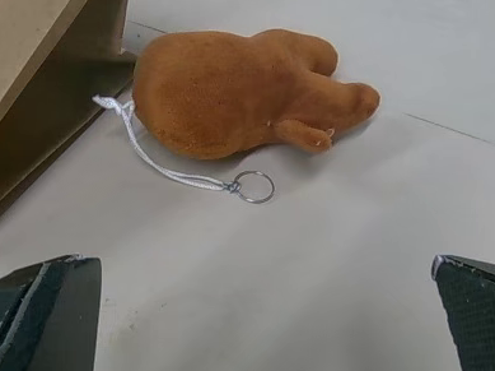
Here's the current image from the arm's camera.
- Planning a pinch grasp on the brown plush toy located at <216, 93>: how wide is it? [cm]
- It measures about 4.7cm.
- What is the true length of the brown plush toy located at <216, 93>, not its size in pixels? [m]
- About 0.112m, I think.
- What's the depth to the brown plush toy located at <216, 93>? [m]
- 0.205m from the camera.
